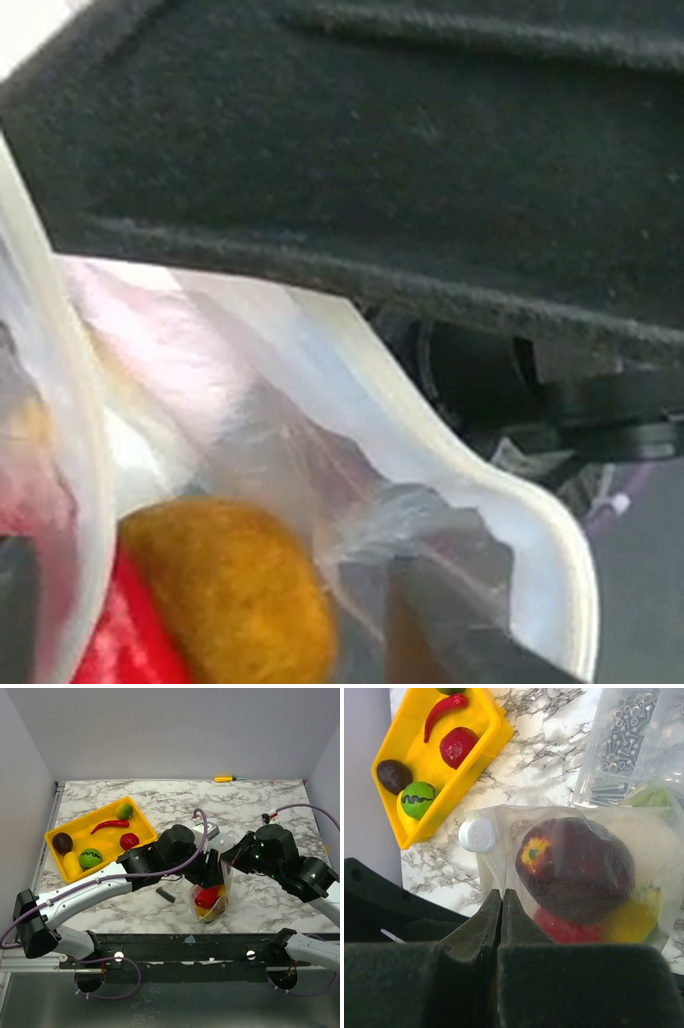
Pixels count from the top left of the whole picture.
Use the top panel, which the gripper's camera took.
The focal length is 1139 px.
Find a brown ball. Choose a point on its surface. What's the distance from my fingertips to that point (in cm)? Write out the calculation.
Where the fingertips would meet: pixel (202, 583), depth ~ 14.9 cm
Brown ball: pixel (230, 615), depth ~ 21.5 cm
Ahead = object depth - fingertip depth = 21.5 - 14.9 = 6.6 cm
Right of the fingertips ~ 0.2 cm
Down from the fingertips ~ 1.4 cm
Total distance = sqrt(ahead**2 + right**2 + down**2) = sqrt(6.6**2 + 0.2**2 + 1.4**2) = 6.7 cm
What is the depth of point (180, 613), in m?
0.215
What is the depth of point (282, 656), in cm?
21.7
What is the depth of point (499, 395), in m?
0.444
